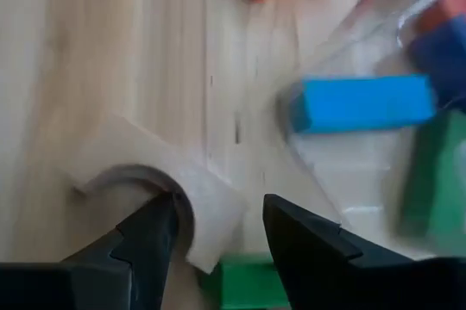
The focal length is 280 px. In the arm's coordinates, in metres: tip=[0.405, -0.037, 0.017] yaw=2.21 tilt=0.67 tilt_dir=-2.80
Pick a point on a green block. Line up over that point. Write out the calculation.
Green block: pixel (242, 284)
Spot straight below the gripper: (222, 204)
Error right in the picture ~ 0.005 m
Error up in the picture ~ -0.029 m
Picture right, in the arm's axes = (cos(yaw), sin(yaw)) = (cos(2.21), sin(2.21)) = (-0.597, 0.803)
Picture up, in the arm's axes = (-sin(yaw), cos(yaw)) = (-0.803, -0.597)
Move = error right * picture right + error up * picture up = 0.005 * (-0.597, 0.803) + (-0.029) * (-0.803, -0.597) = (0.020, 0.021) m
Goal = tip + move = (0.405, -0.037) + (0.020, 0.021) = (0.425, -0.016) m
Length of the move = sqrt(0.020**2 + 0.021**2) = 0.029 m
Lined up before moving (within 0.02 m)? 0.029 >= 0.02, so no
